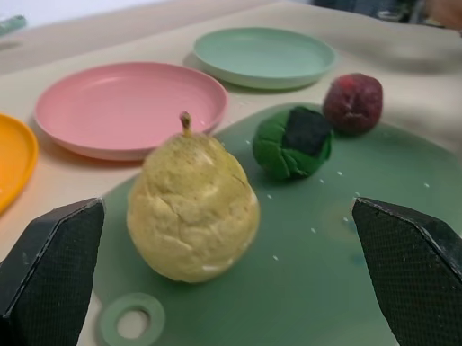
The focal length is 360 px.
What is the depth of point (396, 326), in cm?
8.1
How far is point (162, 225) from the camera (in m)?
0.17
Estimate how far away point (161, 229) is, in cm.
17.2
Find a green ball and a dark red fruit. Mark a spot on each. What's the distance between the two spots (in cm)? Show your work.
Green ball: pixel (292, 141), depth ≈ 25.2 cm
Dark red fruit: pixel (352, 108), depth ≈ 31.0 cm
Gap across the image ≈ 7.8 cm
Depth gap = 31.0 − 25.2 = 5.8 cm
Straight-line distance = √(gap across the image² + depth gap²) = √(7.8² + 5.8²) = 9.7 cm
